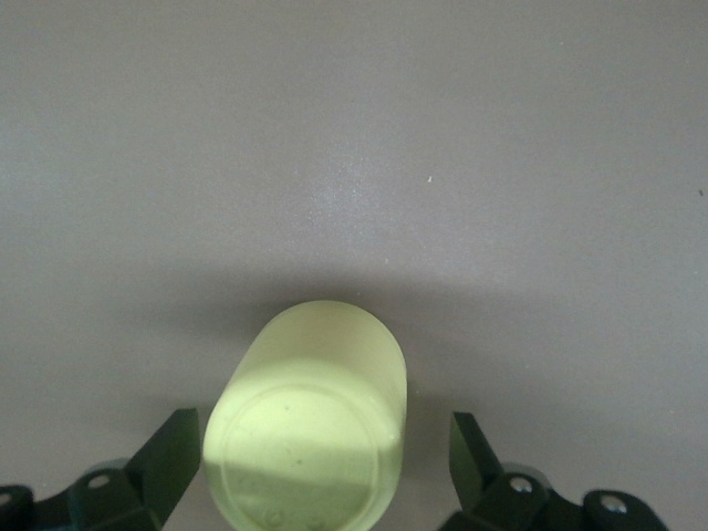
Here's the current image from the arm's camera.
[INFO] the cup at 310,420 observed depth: 11.7 cm
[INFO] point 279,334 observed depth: 15.5 cm
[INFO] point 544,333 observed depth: 20.0 cm
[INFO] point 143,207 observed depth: 20.1 cm
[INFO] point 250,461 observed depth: 11.8 cm
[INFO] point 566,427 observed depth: 20.0 cm
